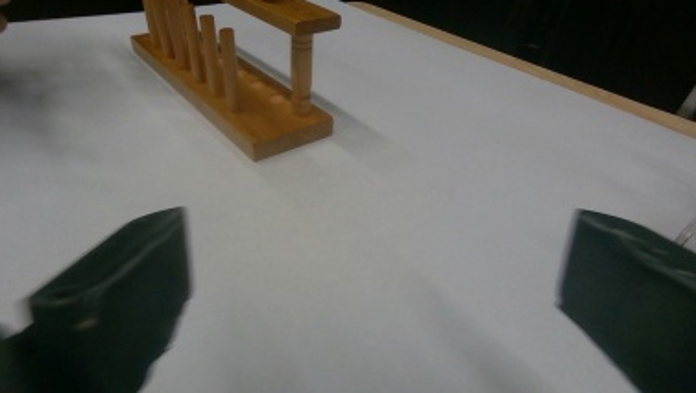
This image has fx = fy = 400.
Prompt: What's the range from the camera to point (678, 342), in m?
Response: 0.065 m.

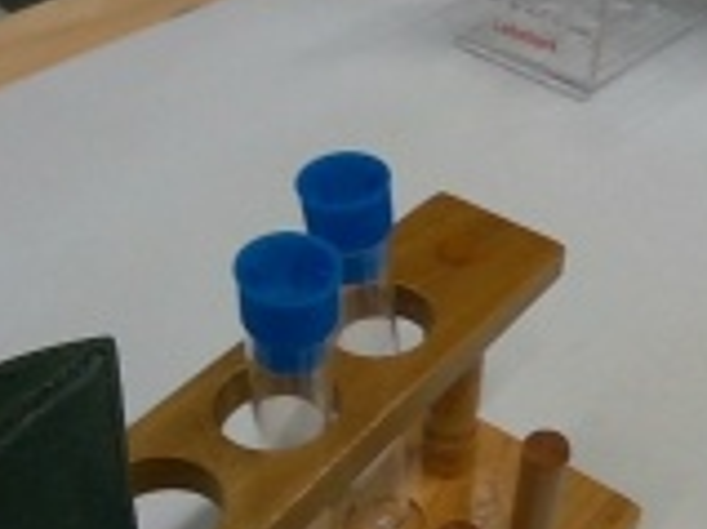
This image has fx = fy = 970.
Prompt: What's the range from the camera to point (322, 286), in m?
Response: 0.150 m.

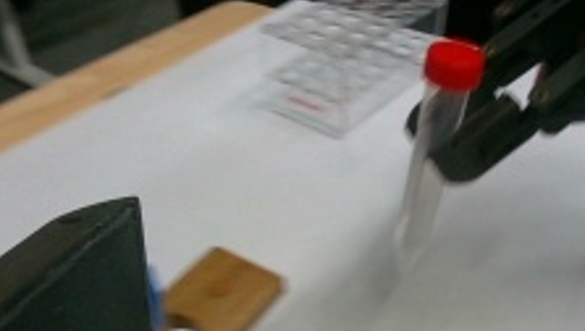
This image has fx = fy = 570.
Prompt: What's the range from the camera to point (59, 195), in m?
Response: 0.407 m.

